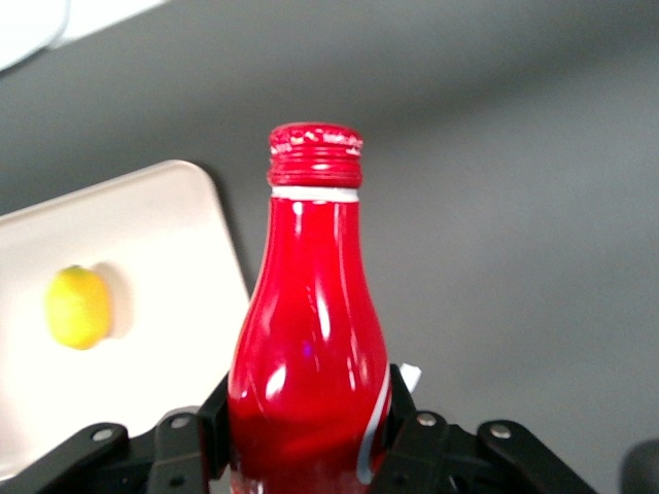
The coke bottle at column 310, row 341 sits 115 millimeters from the camera.
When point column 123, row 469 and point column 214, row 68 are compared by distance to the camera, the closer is point column 123, row 469.
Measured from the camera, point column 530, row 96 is 379 millimeters away.
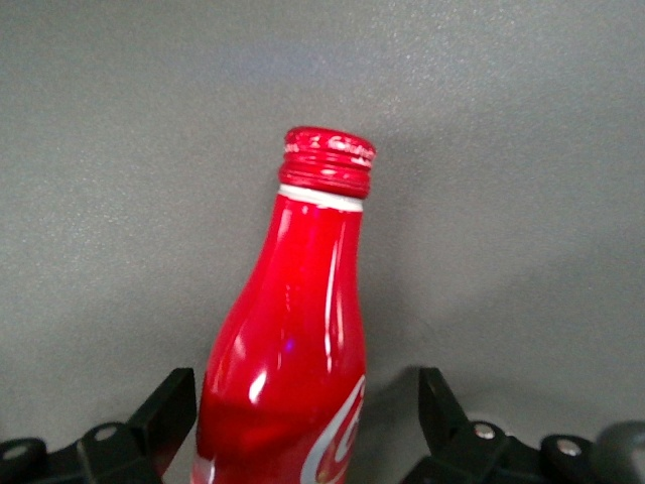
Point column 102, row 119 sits 142 millimeters from the camera.
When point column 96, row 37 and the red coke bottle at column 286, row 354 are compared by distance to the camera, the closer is the red coke bottle at column 286, row 354.
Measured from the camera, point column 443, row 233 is 148 millimeters away.
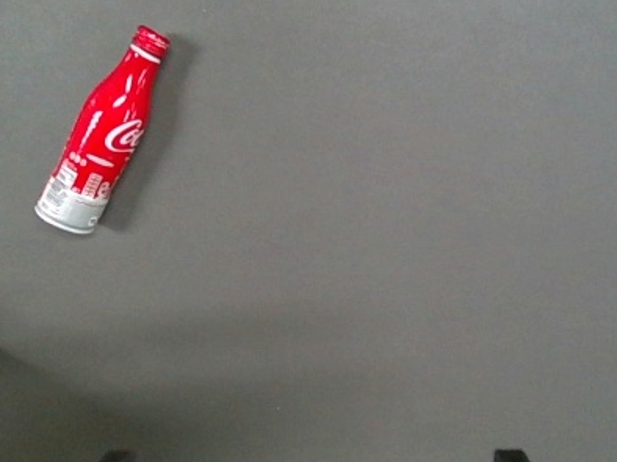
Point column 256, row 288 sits 582 millimeters from the camera.
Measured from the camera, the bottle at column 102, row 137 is 524 millimeters away.
